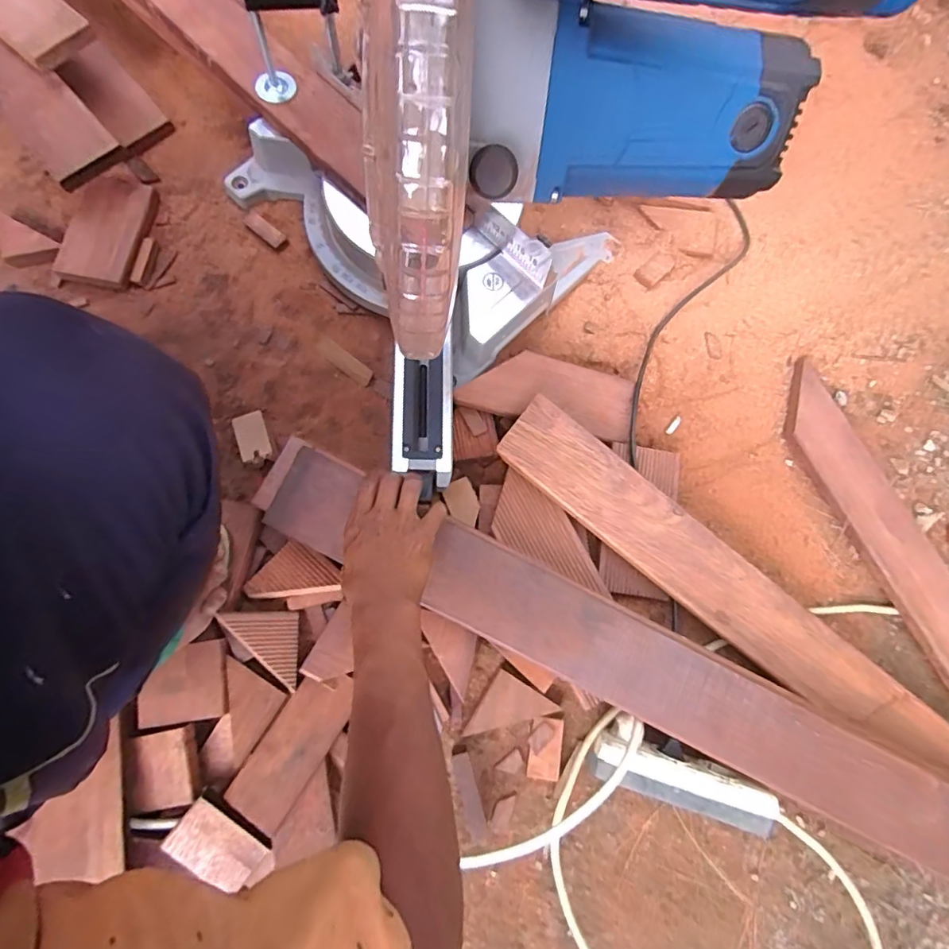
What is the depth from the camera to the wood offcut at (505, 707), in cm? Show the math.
Opposite edges: (507, 671), (463, 737)
Real size across the line of sight ≈ 8.9 cm
Apparent size = sqrt((507 - 463)^2 + (737 - 671)^2) = 79 px
Focal length ≈ 520 px
Distance from the camera = focal length * real size / apparent size = 520 * 8.9 / 79 = 58.6 cm
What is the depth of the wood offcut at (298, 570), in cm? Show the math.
Opposite edges: (244, 586), (339, 574)
Real size across the line of sight ≈ 10.9 cm
Apparent size = sqrt((339 - 244)^2 + (586 - 574)^2) = 96 px
Distance from the camera = focal length * real size / apparent size = 520 * 10.9 / 96 = 59.0 cm
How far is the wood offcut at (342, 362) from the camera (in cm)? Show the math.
Opposite edges: (318, 342), (371, 382)
Real size across the line of sight ≈ 8.7 cm
Apparent size = sqrt((371 - 318)^2 + (382 - 342)^2) = 66 px
Distance from the camera = focal length * real size / apparent size = 520 * 8.7 / 66 = 68.5 cm
